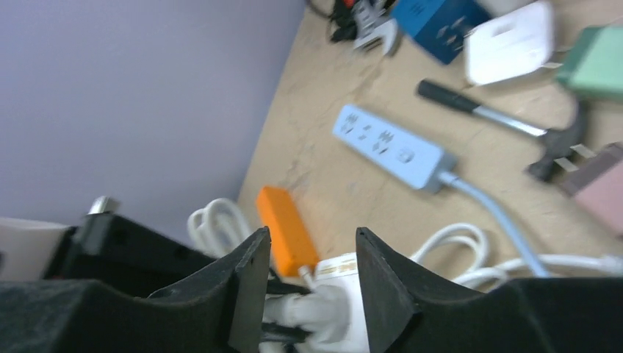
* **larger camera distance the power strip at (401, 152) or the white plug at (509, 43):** the power strip
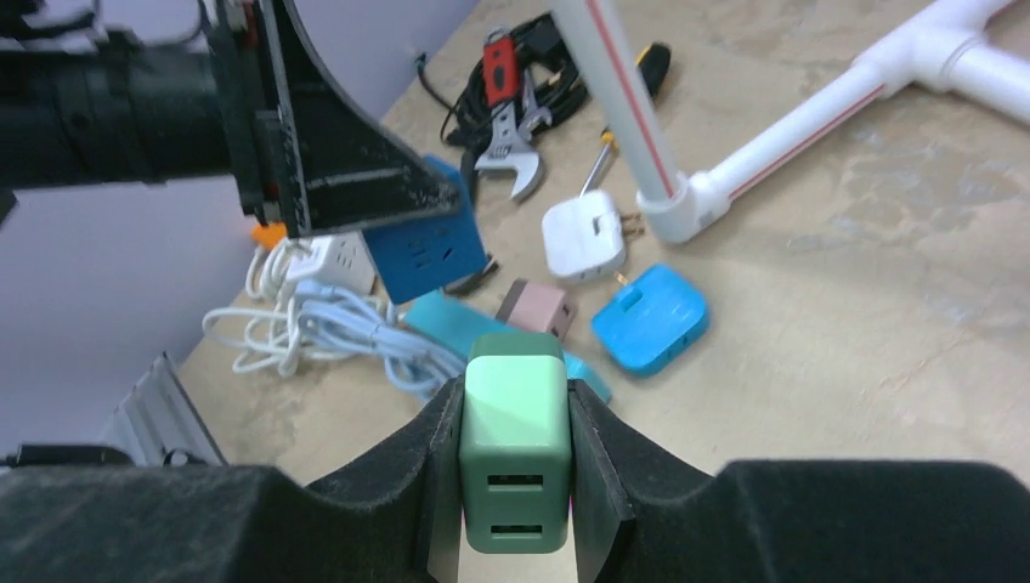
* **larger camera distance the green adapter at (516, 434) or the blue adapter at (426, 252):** the blue adapter
